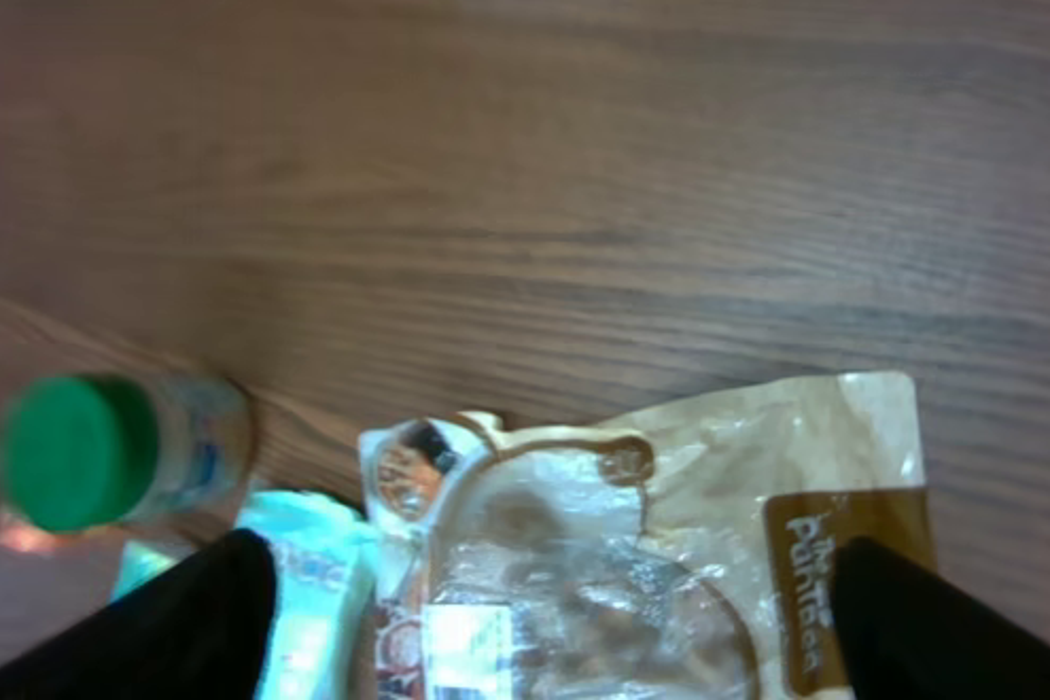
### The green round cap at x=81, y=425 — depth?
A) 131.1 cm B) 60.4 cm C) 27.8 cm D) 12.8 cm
C

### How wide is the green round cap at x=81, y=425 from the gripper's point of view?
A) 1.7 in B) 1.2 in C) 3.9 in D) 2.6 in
D

